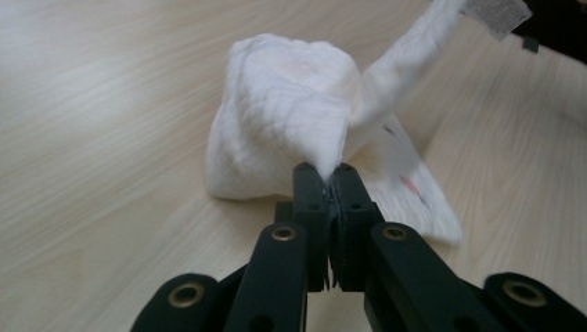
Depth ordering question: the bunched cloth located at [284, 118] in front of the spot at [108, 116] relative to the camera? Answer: Yes
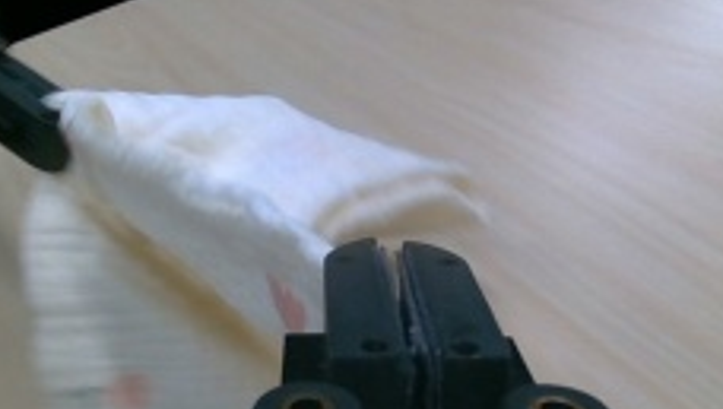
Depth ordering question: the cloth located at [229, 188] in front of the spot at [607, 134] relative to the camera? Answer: Yes
